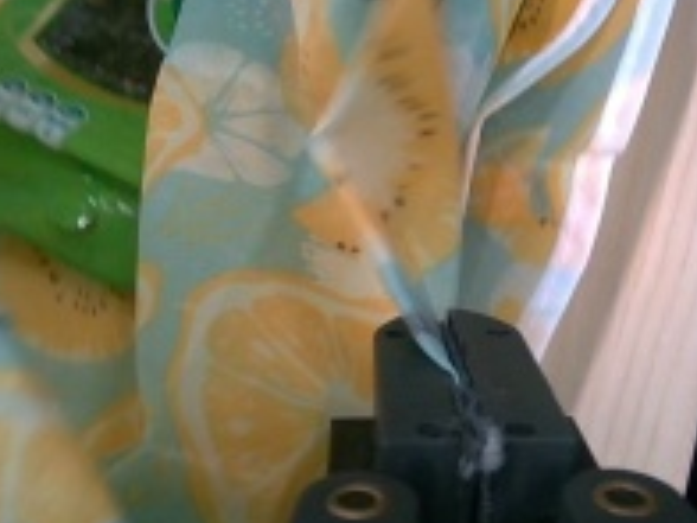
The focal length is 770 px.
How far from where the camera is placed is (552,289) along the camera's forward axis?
0.510 ft

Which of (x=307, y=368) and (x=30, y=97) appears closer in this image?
(x=307, y=368)

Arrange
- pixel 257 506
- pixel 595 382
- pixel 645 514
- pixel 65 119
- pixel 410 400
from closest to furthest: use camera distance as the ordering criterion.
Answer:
pixel 645 514
pixel 410 400
pixel 257 506
pixel 595 382
pixel 65 119

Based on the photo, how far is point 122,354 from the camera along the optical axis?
0.17 metres

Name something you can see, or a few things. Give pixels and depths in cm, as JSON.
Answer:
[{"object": "green packet", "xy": [44, 108], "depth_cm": 18.2}]

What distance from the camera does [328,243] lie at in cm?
13.2

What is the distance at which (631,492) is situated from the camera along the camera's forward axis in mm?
70

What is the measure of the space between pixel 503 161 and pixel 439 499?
10.1 centimetres

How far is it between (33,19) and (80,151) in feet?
0.13

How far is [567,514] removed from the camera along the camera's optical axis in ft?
0.22

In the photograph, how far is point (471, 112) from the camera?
0.15 meters

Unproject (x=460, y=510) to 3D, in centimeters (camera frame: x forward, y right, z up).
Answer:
(7.9, 1.2, -2.6)

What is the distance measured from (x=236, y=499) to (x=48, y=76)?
113mm

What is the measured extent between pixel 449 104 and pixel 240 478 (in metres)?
0.08

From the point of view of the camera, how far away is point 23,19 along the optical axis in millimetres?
192

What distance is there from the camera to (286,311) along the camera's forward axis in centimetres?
13.2

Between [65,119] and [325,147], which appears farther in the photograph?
[65,119]

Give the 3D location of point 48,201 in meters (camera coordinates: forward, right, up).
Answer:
(0.177, -0.067, 0.013)
